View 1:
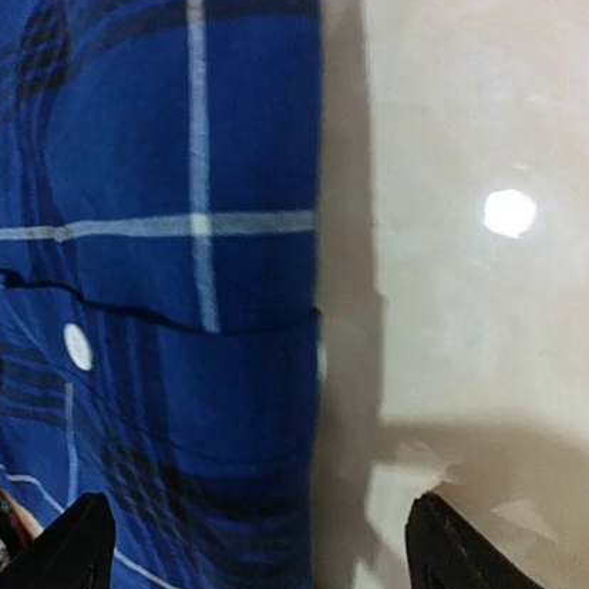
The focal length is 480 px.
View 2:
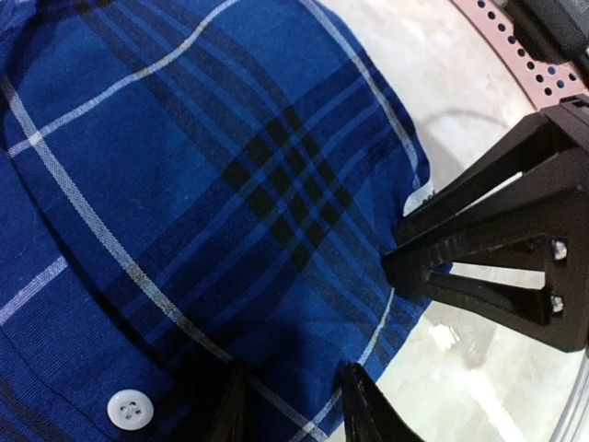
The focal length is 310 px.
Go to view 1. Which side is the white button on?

Left

